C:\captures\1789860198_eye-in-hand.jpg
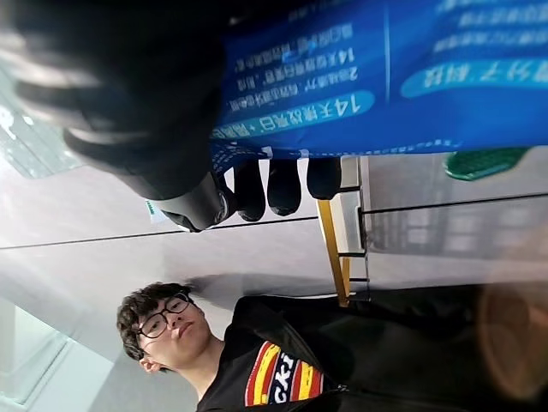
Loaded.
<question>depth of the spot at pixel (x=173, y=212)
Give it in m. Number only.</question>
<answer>0.092</answer>
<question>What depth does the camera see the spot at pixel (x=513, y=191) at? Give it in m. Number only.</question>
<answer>0.335</answer>
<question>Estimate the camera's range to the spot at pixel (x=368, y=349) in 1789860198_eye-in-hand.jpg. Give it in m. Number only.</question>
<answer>0.392</answer>
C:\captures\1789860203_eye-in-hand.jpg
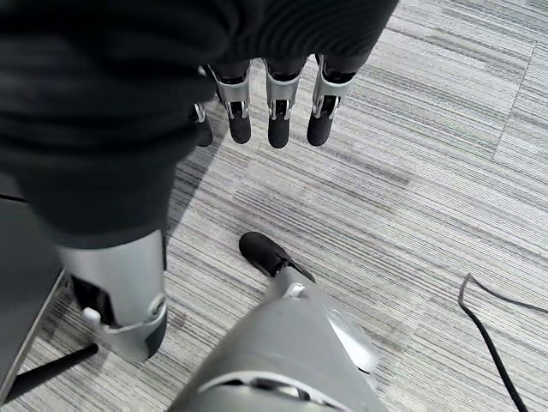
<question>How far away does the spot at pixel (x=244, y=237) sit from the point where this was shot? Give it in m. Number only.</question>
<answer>0.567</answer>
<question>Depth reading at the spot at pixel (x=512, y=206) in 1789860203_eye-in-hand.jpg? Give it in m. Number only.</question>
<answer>0.531</answer>
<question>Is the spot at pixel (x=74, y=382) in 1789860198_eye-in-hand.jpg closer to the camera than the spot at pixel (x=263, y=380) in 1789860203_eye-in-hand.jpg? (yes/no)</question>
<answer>No.</answer>
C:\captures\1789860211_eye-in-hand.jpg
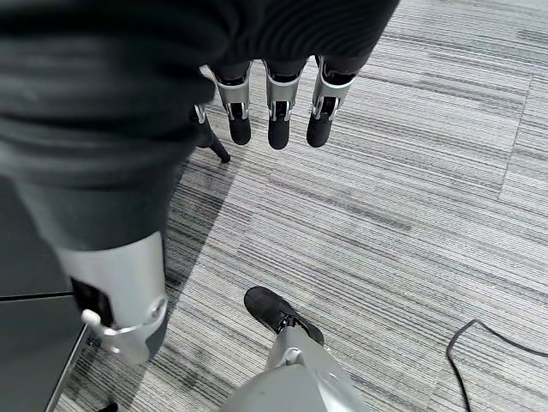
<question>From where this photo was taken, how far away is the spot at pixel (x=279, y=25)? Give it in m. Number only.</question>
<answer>0.072</answer>
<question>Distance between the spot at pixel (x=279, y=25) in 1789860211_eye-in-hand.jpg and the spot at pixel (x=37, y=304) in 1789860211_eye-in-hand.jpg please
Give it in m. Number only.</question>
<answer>0.383</answer>
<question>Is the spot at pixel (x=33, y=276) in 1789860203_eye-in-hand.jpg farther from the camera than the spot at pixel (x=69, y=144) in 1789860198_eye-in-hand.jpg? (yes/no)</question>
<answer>Yes.</answer>
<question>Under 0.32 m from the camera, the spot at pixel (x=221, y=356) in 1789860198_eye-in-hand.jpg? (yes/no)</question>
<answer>No.</answer>
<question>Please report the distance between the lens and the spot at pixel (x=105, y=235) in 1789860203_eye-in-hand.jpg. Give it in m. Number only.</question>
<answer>0.061</answer>
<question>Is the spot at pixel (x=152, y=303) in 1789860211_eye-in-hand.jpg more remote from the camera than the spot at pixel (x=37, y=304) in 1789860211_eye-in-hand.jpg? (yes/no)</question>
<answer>No.</answer>
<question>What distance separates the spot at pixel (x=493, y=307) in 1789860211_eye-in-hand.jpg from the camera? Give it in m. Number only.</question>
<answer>0.490</answer>
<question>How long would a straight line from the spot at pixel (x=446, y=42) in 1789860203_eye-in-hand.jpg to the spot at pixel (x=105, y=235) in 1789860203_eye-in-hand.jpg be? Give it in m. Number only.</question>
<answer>0.791</answer>
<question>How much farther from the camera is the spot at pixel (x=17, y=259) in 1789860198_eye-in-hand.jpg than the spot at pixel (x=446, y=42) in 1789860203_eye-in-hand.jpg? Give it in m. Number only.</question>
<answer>0.218</answer>
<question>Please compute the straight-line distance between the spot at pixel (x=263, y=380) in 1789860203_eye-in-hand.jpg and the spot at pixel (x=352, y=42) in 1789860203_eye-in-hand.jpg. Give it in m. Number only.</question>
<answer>0.122</answer>
